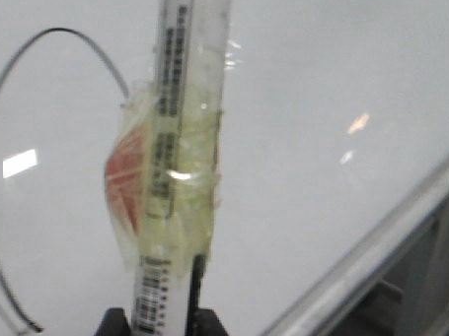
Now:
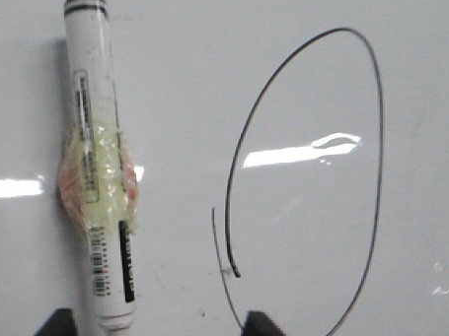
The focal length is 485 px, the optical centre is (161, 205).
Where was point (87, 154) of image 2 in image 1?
moved
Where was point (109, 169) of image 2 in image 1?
moved
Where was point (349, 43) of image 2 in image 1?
[72, 41]
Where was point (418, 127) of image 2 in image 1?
hidden
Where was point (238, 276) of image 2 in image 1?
[40, 330]
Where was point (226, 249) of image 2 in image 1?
[14, 310]
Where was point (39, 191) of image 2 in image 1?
out of view
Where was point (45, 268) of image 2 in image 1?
out of view
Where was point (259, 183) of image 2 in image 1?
[26, 227]
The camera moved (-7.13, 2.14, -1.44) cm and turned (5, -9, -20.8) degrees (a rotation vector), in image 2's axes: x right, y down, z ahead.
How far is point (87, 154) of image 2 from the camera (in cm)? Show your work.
In image 1: it moved, so can't triangulate
Depth ≈ 16.7 cm
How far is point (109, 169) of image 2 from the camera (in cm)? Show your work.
In image 1: it moved, so can't triangulate
Depth ≈ 16.7 cm
